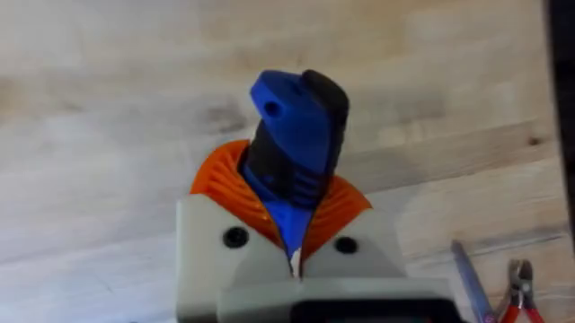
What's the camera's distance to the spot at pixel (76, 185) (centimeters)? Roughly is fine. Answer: 34
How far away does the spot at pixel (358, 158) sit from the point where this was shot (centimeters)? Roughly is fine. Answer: 36
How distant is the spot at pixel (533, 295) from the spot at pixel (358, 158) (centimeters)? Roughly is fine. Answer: 26
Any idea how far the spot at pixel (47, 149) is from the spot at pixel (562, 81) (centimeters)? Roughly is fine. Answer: 57
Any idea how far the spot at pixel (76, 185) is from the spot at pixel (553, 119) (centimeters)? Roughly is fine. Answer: 53
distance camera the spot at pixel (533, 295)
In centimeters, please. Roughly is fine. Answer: 38
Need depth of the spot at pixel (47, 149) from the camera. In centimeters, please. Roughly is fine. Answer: 33
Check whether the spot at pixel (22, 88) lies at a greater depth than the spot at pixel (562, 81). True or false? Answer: False.
